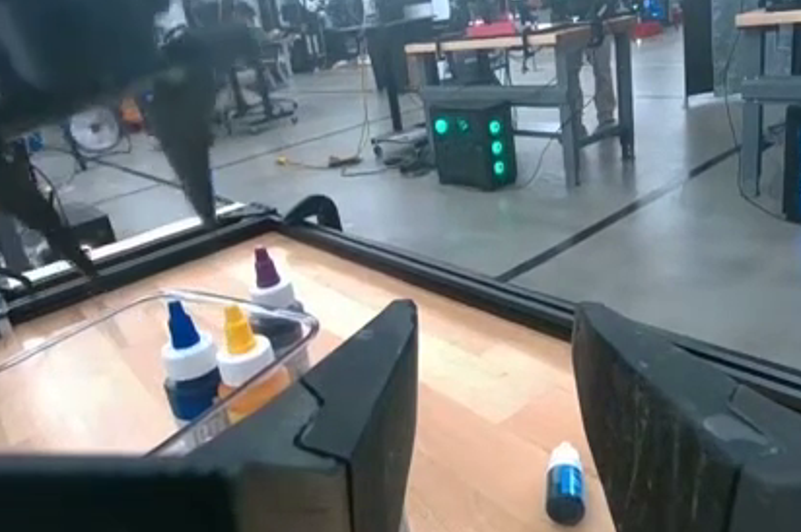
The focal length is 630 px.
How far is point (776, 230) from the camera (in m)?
2.53
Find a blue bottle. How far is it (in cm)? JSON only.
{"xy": [189, 354], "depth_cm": 31.9}
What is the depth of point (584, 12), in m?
3.38
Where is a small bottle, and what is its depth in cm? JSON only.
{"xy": [245, 360], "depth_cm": 31.3}
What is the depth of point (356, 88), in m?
5.45
